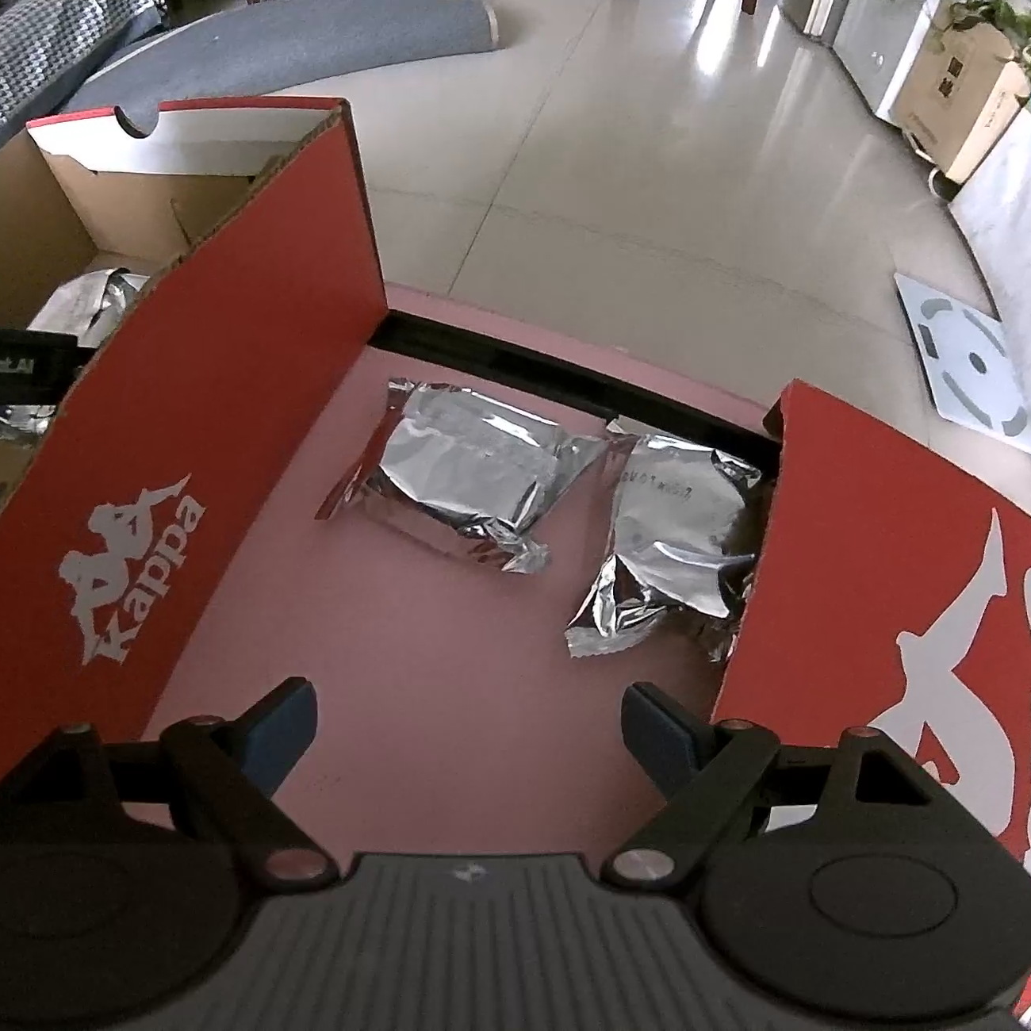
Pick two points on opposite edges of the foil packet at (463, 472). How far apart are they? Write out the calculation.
Real span ≈ 6.0 cm
Endpoints: (435, 547), (493, 398)
Apparent span = √((493 - 435)² + (547 - 398)²) = 160 px
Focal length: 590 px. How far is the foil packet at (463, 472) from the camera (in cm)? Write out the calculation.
Distance = focal length × real span / apparent span = 590 × 6.0 / 160 = 22.1 cm
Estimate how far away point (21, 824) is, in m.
0.052
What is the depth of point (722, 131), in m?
0.755
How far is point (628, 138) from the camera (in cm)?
73.0
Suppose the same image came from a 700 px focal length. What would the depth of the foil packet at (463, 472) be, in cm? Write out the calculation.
Distance = focal length × real span / apparent span = 700 × 6.0 / 160 = 26.2 cm
